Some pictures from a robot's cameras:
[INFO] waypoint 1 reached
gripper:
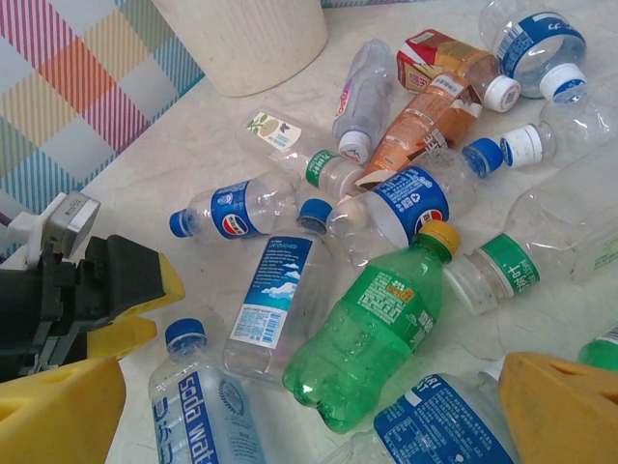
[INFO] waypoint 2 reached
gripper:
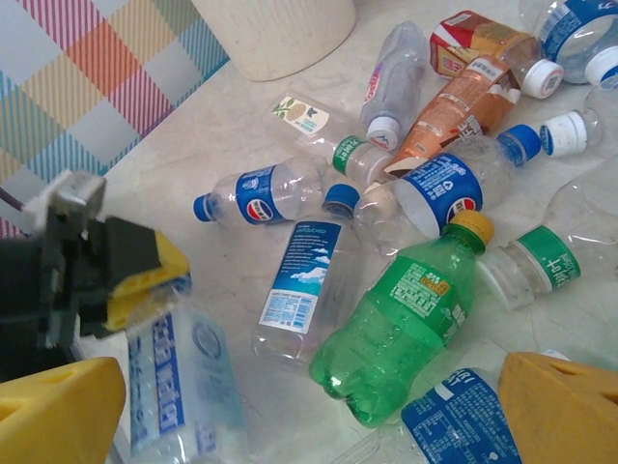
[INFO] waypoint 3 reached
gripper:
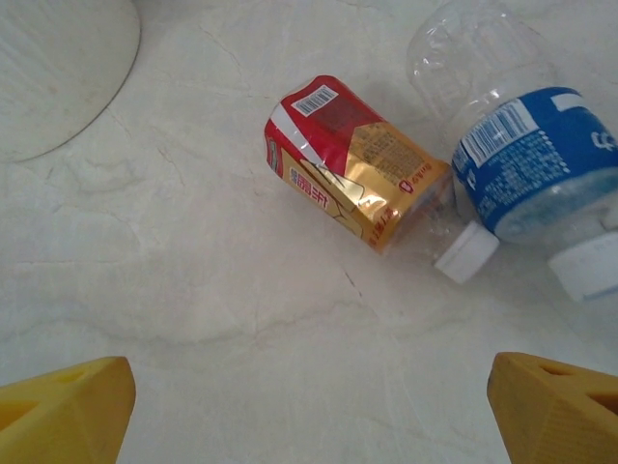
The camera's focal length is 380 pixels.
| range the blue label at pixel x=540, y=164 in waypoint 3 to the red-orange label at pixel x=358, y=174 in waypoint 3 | 0.078 metres |
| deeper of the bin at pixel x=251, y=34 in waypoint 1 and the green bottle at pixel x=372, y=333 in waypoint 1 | The bin |
